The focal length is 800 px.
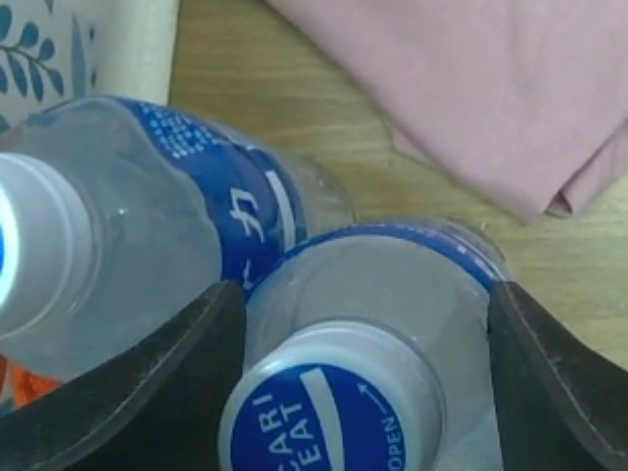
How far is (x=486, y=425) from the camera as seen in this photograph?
0.145 meters

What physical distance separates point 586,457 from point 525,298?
2.32 inches

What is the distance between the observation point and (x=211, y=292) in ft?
0.464

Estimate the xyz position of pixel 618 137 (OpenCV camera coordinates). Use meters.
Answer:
(0.113, -0.036, 0.285)

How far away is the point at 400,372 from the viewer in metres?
0.112

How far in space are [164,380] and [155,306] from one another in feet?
0.186

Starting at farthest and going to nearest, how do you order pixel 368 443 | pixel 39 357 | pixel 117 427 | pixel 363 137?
pixel 363 137, pixel 39 357, pixel 368 443, pixel 117 427

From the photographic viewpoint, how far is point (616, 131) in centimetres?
28.0

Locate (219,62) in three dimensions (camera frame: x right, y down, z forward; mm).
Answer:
(-38, -71, 330)

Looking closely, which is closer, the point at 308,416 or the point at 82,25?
the point at 308,416

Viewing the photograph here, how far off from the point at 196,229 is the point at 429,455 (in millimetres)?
71

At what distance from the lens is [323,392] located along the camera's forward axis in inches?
4.31

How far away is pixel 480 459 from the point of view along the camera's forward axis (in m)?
0.146

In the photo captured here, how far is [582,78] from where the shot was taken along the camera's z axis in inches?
11.02

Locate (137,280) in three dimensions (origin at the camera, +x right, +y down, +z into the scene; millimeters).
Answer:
(-32, 8, 152)

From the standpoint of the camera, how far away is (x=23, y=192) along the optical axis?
0.123 m

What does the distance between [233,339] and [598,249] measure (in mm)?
198

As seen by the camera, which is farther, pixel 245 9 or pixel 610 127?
pixel 245 9

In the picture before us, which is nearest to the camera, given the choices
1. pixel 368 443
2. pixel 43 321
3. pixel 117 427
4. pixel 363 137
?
pixel 117 427

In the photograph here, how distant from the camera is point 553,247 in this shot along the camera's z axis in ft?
0.988

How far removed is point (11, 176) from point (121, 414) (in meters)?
0.049

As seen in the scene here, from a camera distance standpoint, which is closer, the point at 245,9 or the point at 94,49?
the point at 94,49

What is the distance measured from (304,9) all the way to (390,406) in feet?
0.731
